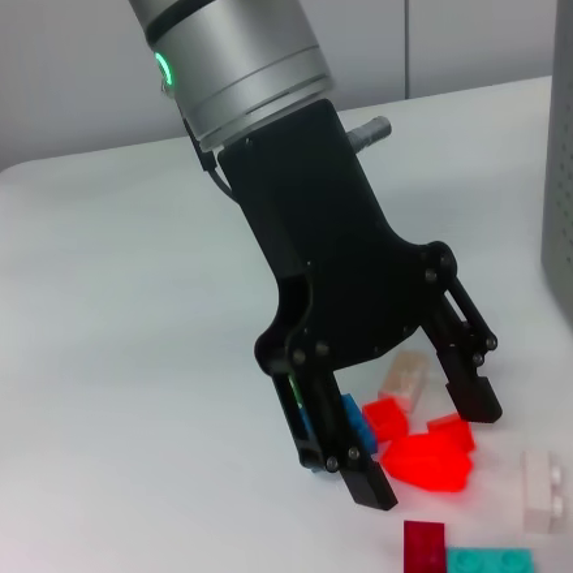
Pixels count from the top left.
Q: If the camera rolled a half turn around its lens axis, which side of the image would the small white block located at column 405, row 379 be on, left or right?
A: left
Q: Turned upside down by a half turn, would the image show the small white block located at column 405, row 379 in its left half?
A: yes
